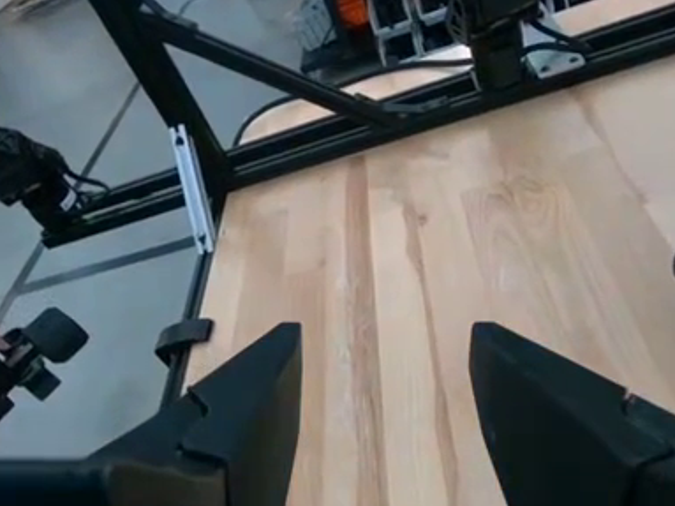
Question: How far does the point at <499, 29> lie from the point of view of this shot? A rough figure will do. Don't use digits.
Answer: Two feet

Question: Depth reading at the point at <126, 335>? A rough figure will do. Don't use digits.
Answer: Six feet

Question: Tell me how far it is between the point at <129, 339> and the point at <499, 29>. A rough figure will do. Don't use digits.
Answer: Five feet

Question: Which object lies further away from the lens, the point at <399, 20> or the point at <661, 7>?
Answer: The point at <399, 20>

